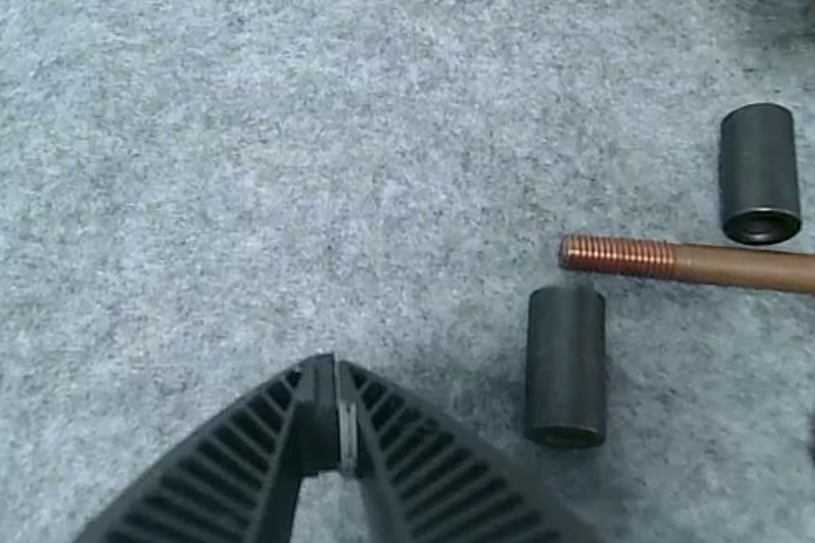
Need the sleeve's length. Use millimetres. A rough figure will do. Number only.
30
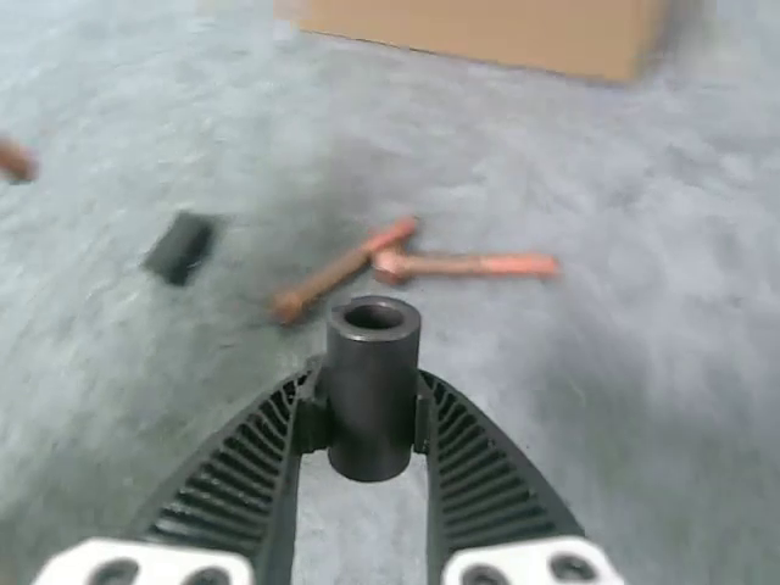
Need the black cylindrical sleeve's length. Use millimetres. A rough figure will do. Number only.
41
